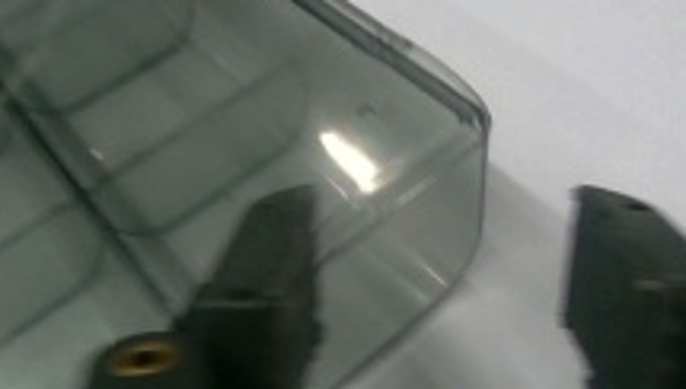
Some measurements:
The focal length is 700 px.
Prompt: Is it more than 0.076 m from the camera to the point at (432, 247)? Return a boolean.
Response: True

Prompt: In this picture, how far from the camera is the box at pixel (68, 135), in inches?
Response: 8.0 in.

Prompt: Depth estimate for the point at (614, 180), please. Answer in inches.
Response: 6.7 in.

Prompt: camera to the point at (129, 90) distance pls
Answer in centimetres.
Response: 21.3 cm.

